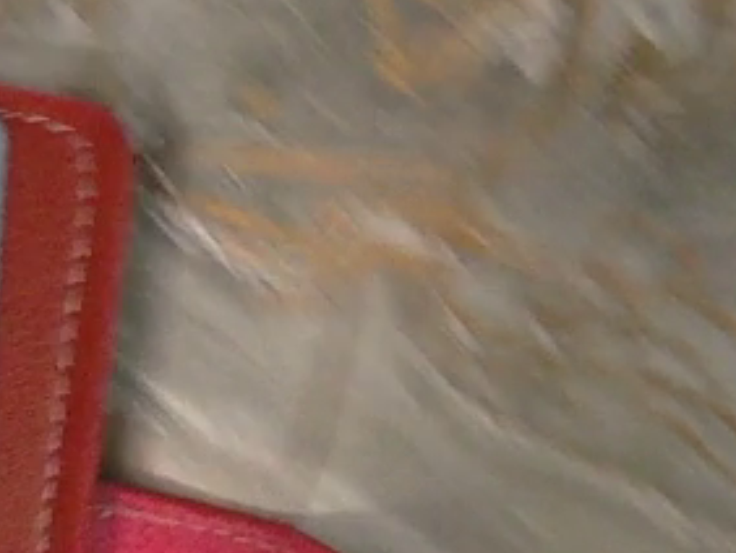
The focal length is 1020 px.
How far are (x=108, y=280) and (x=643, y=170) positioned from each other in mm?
55

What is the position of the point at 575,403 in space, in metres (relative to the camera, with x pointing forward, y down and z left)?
(0.101, 0.013, -0.021)

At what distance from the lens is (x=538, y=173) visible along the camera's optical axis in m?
0.098

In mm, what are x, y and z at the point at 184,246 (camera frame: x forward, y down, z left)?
(108, -3, 19)

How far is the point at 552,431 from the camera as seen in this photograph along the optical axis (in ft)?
0.334

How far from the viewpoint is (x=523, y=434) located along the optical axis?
0.336 ft

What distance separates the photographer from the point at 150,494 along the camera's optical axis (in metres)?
0.112

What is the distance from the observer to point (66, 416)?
10.9 centimetres

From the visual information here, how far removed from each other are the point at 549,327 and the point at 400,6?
0.113ft

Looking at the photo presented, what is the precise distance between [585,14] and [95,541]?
77 millimetres

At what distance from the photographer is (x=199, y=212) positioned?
10.7cm

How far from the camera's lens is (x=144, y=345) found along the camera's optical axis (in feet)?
0.363

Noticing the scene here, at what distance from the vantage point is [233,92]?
104 mm

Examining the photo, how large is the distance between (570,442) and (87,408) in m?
0.051

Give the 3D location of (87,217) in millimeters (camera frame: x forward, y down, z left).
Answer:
(105, -6, 29)

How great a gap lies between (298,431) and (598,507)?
3.2 cm

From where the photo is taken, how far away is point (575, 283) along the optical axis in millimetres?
99

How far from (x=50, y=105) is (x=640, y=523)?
7.3 cm
